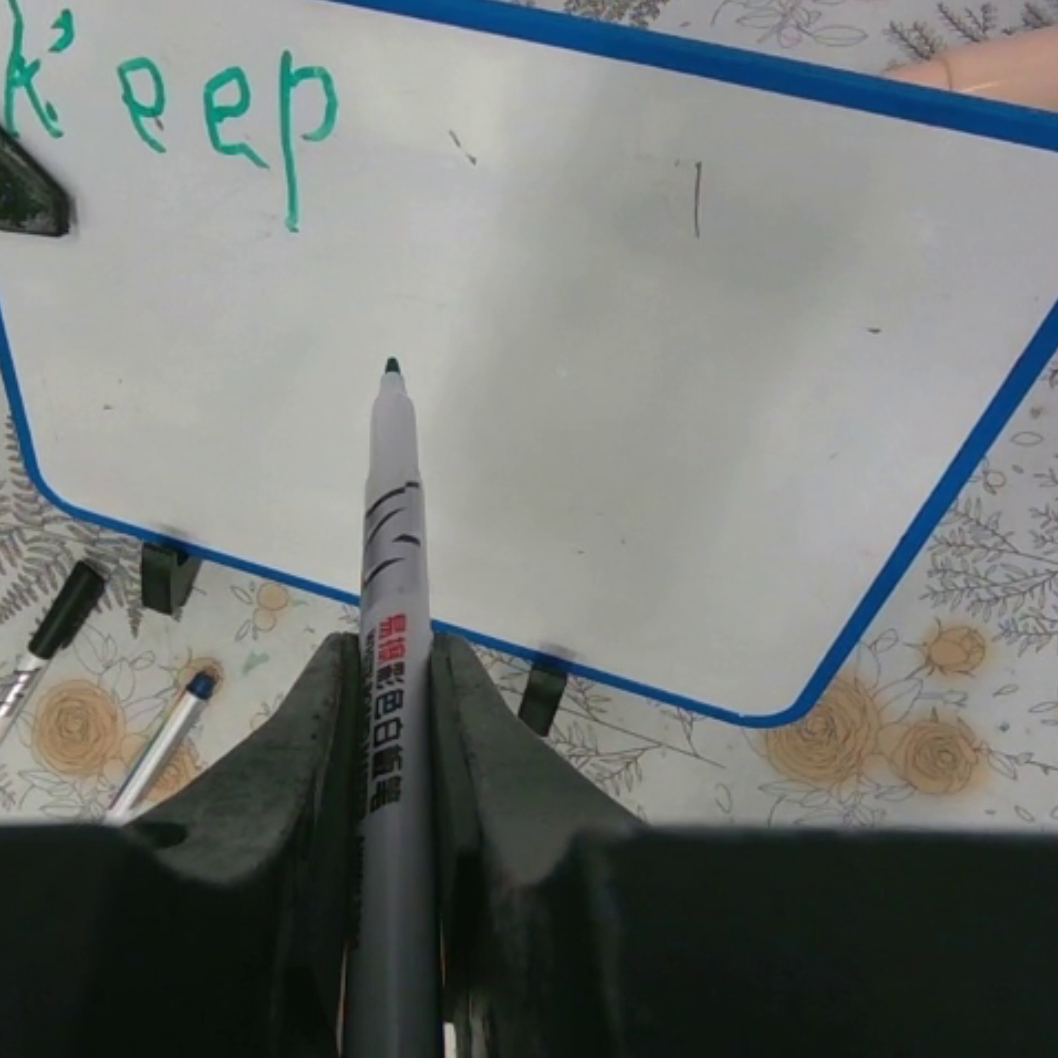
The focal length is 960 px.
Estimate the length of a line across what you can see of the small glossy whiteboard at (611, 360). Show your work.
Actual size: about 28.4 cm
Opposite edges: (1, 234), (989, 438)
Size in pixels = sqrt((989 - 1)^2 + (438 - 234)^2) = 1009 px
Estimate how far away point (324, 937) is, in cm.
7.9
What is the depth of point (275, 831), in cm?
7.4
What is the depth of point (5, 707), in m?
0.389
